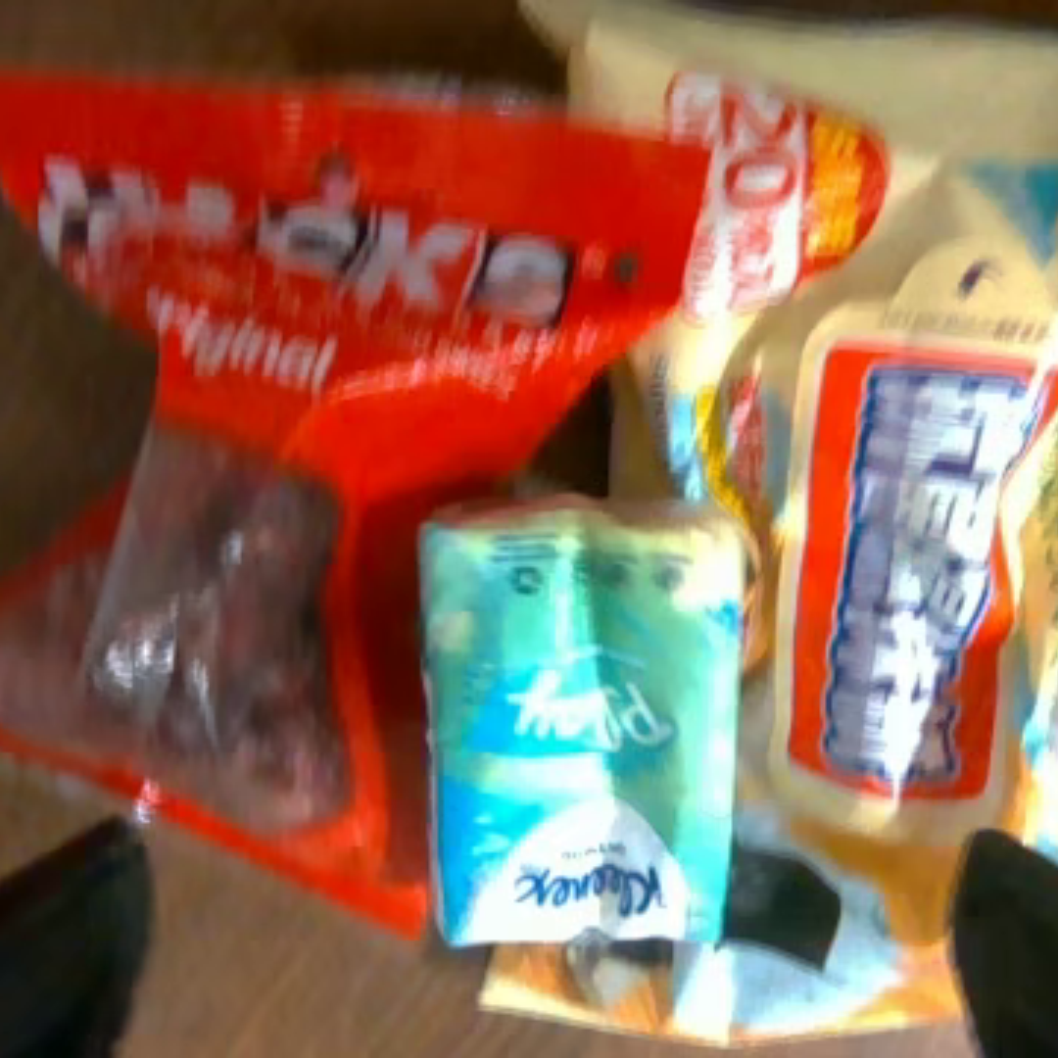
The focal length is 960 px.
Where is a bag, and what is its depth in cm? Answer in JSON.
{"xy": [389, 260], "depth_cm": 14.9}
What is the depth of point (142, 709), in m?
0.152
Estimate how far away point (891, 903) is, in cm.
17.3
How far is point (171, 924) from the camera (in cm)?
19.5
